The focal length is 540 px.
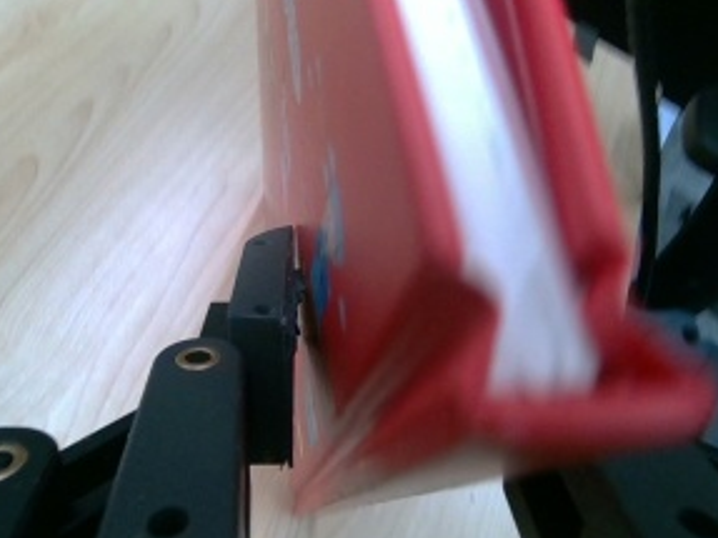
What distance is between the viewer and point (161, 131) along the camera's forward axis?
30.9 centimetres

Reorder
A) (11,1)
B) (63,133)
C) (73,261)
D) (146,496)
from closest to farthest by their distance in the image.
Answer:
(146,496)
(73,261)
(63,133)
(11,1)

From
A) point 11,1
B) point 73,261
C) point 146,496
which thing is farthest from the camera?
point 11,1

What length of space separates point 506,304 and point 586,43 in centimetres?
52.6

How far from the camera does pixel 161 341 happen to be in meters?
0.257

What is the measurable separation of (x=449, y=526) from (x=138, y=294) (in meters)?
0.190

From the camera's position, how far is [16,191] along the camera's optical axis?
26.2cm

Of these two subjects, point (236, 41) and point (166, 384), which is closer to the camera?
point (166, 384)

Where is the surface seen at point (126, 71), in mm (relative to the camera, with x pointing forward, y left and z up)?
(319, 143, 122)

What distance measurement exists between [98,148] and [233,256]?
99 mm

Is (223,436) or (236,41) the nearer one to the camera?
(223,436)

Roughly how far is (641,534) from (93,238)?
0.272m

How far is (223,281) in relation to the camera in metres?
0.283

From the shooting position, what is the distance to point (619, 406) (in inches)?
1.86

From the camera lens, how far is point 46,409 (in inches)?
8.88

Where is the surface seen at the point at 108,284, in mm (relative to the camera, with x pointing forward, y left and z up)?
(260, 126, -8)

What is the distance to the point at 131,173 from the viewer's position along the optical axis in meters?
0.290

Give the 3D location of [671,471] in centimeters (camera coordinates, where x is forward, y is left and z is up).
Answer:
(6.0, -3.2, -2.1)

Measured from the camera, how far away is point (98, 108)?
0.301 m

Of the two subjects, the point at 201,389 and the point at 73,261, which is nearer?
the point at 201,389

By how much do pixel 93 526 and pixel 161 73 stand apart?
32.1 cm

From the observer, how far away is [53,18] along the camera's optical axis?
317 mm

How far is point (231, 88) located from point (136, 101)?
0.200 ft
